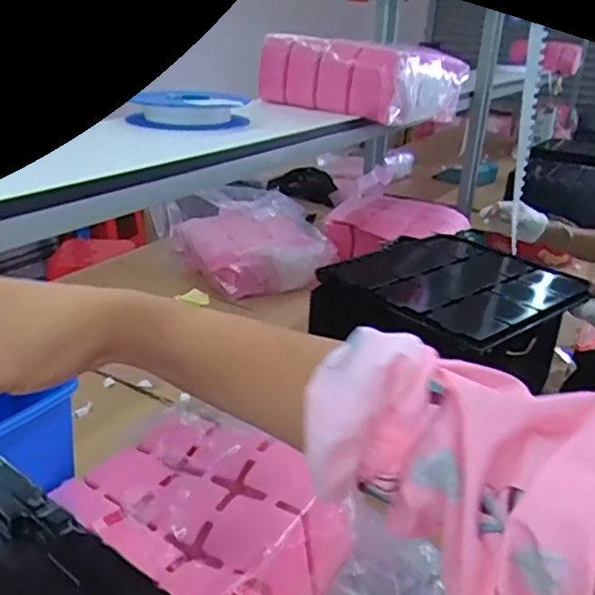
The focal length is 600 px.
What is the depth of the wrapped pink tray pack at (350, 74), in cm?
126.0
